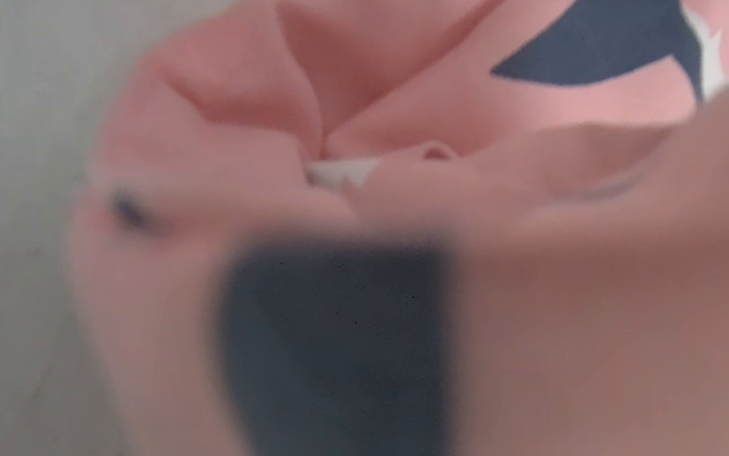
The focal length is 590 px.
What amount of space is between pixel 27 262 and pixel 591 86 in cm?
8.3

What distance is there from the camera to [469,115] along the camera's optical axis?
8.9 cm

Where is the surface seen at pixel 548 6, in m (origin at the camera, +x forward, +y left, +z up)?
(0.096, -0.029, 0.031)

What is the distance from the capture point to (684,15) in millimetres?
106

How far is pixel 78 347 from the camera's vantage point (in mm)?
75

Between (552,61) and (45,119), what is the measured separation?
7.0 cm

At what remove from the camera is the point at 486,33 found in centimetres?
9.3

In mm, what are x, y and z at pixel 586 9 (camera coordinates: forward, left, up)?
(98, -35, 31)

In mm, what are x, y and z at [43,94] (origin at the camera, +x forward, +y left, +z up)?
(74, 37, 13)

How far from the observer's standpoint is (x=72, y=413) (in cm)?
7.5

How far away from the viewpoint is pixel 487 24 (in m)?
0.09

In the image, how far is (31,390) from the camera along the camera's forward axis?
0.07m

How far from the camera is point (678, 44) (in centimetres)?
10.5

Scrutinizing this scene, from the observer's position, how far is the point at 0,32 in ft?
0.23
